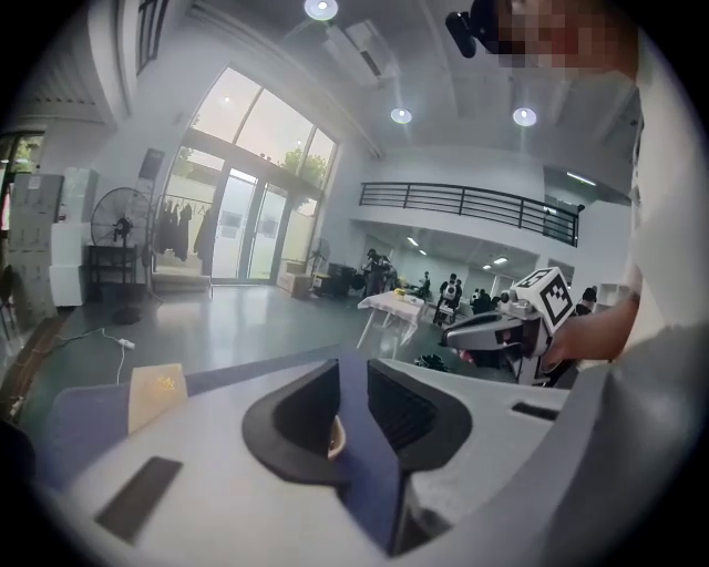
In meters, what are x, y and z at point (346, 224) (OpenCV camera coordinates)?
(-0.203, -1.729, 4.997)

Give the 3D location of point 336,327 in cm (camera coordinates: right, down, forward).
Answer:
(-27.9, 79.7, 273.8)

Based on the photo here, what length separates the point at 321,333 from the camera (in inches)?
94.77

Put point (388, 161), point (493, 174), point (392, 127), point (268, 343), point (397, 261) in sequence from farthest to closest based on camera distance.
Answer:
point (397, 261)
point (388, 161)
point (392, 127)
point (493, 174)
point (268, 343)

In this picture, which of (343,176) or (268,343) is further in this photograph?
(343,176)

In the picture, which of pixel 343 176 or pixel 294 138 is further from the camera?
pixel 343 176

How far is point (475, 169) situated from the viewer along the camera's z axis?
330.8cm

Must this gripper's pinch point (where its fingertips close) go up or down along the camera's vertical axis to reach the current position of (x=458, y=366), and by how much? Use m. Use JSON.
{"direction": "down", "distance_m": 1.257}

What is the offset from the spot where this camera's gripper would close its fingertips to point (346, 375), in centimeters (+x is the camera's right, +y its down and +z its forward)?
(-3.4, 33.2, 50.3)

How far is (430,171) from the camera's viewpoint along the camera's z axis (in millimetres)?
3949

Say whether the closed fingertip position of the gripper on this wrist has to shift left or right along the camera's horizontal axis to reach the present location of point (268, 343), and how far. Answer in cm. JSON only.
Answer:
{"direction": "left", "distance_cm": 101.5}

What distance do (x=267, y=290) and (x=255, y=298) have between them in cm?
57.9

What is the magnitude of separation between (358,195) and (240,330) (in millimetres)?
4923

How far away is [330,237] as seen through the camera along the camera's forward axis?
4628 millimetres

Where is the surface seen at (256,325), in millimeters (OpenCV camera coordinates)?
(-1337, 627, 2089)

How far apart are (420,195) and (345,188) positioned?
7.037 feet

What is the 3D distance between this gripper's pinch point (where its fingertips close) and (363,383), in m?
0.591

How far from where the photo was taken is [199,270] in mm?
2433

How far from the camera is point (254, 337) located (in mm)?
1816

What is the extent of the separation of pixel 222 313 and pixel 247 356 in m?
0.993

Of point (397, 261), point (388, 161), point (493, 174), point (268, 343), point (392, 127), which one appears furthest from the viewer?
point (397, 261)

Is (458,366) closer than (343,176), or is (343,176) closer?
(458,366)

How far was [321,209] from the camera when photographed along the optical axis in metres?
4.264

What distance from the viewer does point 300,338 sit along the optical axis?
212.5cm

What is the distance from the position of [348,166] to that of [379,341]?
471.1 centimetres

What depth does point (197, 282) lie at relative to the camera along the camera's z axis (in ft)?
7.557

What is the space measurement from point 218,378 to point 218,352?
142.6 centimetres
